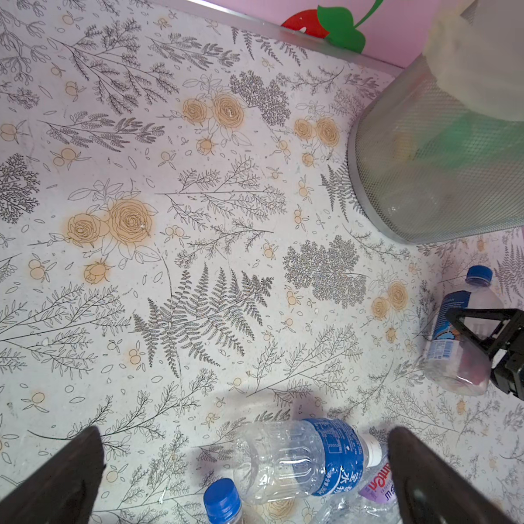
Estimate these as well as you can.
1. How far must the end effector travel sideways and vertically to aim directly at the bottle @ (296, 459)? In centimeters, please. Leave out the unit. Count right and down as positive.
(4.2, 17.2)
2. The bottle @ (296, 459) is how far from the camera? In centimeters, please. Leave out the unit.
26.4
